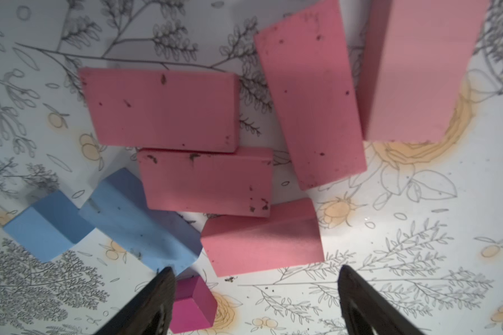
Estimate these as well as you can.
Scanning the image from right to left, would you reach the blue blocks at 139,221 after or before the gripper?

after

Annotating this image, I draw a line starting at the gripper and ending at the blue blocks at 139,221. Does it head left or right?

left

